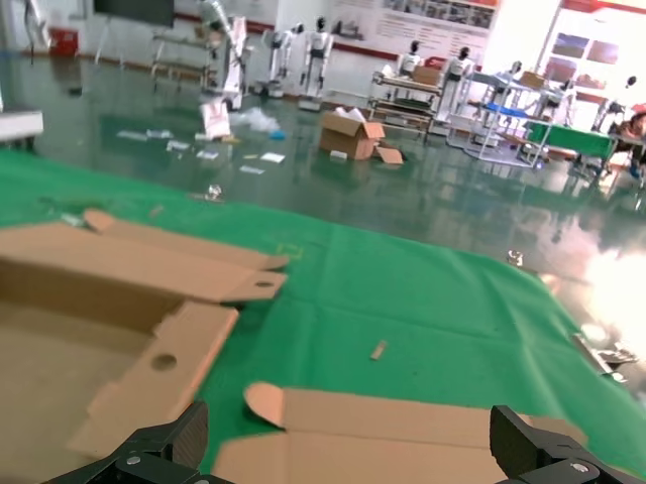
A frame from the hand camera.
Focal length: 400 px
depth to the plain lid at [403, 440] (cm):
34
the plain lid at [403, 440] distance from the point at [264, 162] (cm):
331
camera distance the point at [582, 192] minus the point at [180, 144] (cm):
127
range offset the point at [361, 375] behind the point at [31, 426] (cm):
12
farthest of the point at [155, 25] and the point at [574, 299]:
point at [155, 25]
